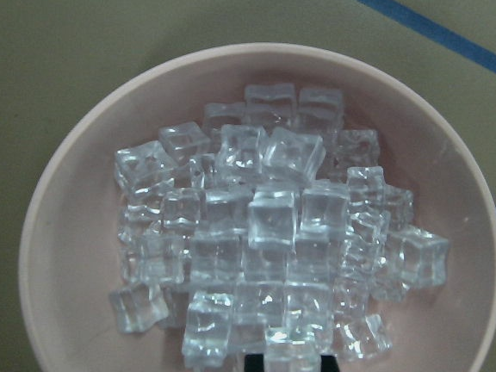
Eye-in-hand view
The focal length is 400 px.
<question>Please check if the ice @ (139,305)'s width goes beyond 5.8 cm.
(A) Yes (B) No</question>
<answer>(B)</answer>
